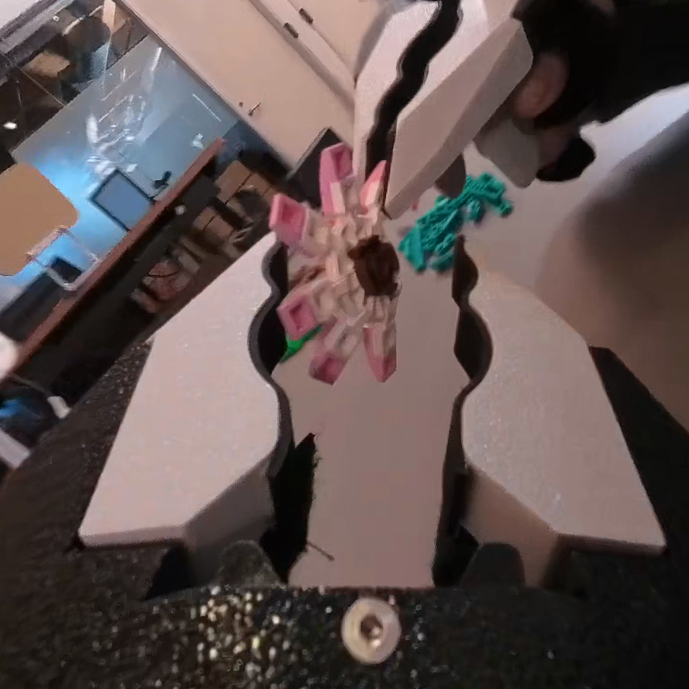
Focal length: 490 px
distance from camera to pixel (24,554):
6.5 centimetres
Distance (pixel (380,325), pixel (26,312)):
270.6 centimetres
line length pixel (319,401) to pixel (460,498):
23.4 centimetres
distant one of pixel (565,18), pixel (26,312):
pixel (26,312)
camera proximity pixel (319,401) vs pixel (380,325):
pixel (380,325)
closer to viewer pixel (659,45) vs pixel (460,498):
pixel (460,498)
